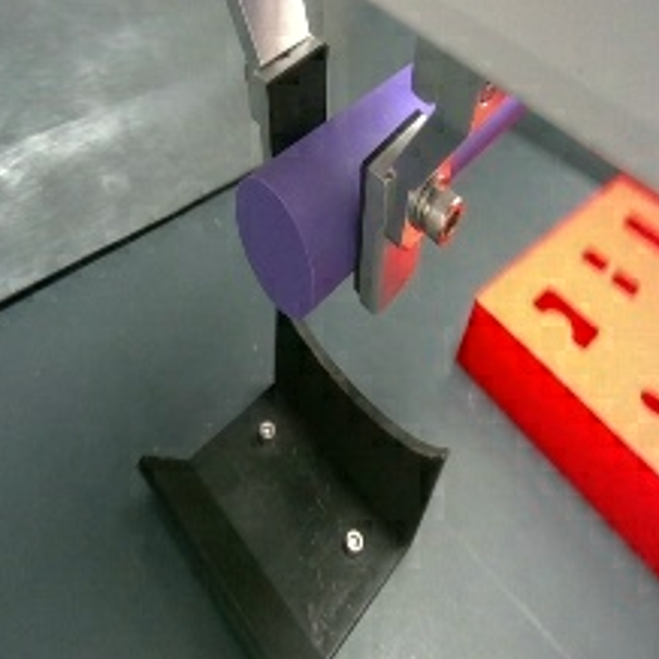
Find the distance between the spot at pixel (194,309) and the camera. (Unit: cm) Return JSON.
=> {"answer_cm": 36.1}
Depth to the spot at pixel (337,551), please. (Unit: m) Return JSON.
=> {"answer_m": 0.267}
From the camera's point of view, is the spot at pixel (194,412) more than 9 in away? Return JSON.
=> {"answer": true}
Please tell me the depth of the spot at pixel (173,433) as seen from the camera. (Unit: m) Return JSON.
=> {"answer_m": 0.302}
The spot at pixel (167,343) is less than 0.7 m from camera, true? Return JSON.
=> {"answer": true}
